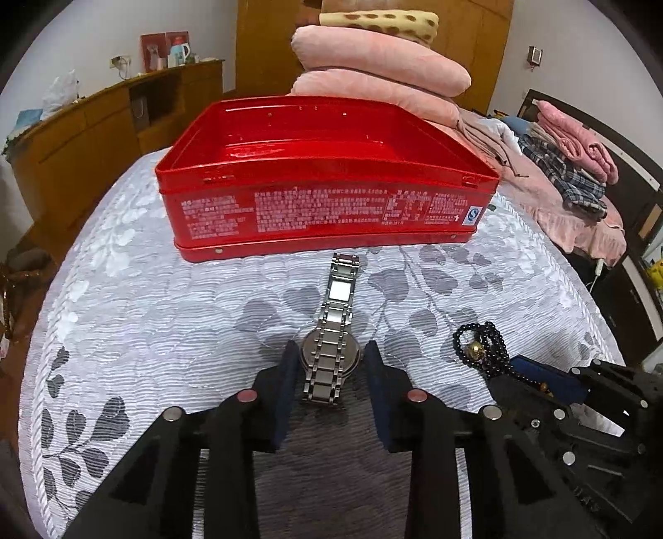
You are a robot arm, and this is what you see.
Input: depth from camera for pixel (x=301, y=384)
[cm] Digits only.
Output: 11.5
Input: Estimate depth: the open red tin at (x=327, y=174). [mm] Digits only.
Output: 131
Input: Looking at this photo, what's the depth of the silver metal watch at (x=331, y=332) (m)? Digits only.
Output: 0.128
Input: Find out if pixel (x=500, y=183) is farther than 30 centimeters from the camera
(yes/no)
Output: Yes.
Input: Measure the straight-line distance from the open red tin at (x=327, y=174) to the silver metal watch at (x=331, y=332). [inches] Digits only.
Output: 3.3
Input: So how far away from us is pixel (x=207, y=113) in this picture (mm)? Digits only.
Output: 206
